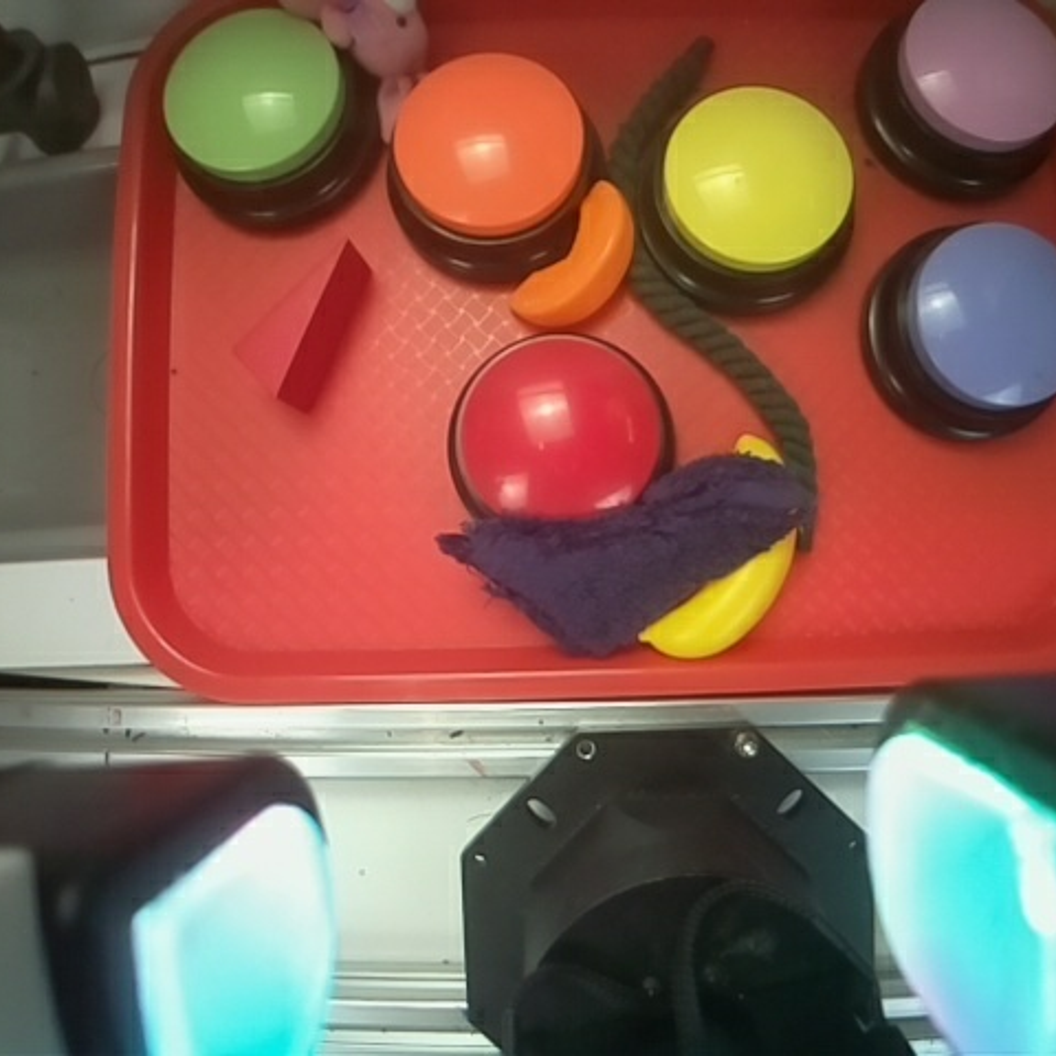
Question: Give the pixel coordinates of a small red wedge block.
Answer: x=309, y=328

Question: Find a red button. Give the pixel, then the depth in cm.
Answer: x=559, y=425, 25 centimetres

